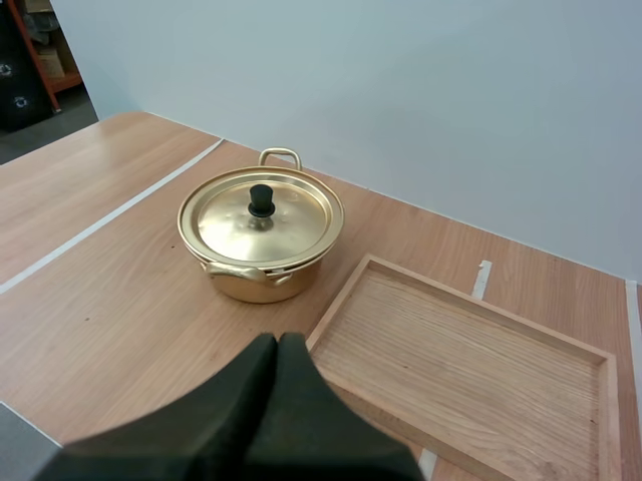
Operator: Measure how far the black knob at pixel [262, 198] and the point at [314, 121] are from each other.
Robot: 21.2 cm
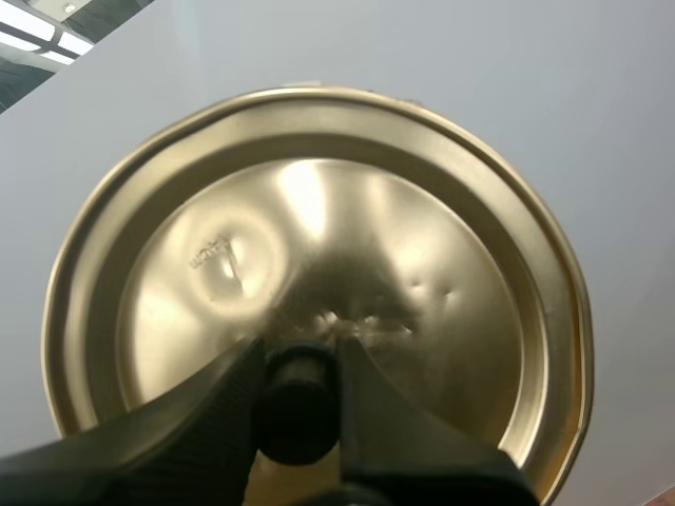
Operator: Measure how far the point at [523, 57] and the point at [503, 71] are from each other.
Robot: 2.0 cm
